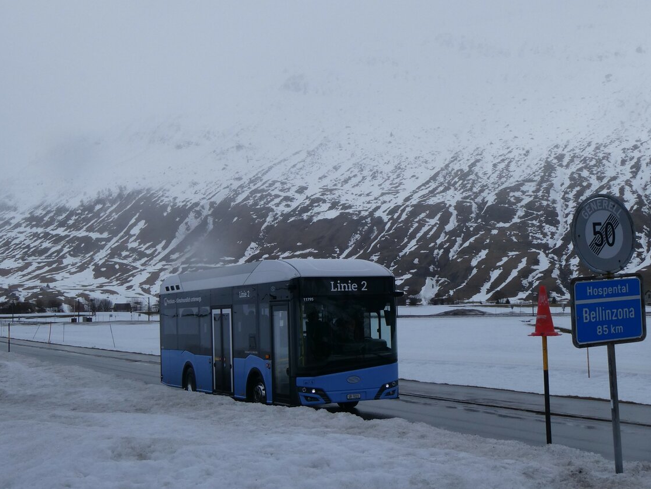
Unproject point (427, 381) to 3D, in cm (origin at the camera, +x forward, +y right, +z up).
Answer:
(2363, 331, -443)

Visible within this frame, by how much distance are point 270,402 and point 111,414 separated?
10.2 ft

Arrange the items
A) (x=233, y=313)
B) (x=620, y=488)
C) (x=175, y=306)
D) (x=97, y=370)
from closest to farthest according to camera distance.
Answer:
(x=620, y=488)
(x=233, y=313)
(x=175, y=306)
(x=97, y=370)

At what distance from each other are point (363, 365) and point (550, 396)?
657 cm

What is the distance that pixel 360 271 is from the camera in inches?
593

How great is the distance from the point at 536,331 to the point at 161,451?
6718 mm

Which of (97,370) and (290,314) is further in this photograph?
(97,370)

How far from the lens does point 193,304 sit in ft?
62.6

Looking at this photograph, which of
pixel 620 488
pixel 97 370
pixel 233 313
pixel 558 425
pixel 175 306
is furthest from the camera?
pixel 97 370

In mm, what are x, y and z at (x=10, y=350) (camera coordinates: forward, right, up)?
(46370, -19884, -6694)

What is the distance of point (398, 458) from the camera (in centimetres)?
806

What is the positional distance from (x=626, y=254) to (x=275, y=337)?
878cm

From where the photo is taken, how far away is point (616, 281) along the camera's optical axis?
724 centimetres

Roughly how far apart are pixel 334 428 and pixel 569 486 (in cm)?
451

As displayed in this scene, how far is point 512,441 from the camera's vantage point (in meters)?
10.2

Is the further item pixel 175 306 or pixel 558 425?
pixel 175 306

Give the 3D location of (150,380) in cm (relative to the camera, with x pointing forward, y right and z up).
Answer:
(2547, -608, -474)

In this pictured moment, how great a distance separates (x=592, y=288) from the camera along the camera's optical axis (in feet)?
23.8

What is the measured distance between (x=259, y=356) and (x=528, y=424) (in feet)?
18.2

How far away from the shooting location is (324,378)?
14.1 m

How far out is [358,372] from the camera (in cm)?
1439

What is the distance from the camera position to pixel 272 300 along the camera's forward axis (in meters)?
15.0

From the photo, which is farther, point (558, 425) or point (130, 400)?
point (130, 400)
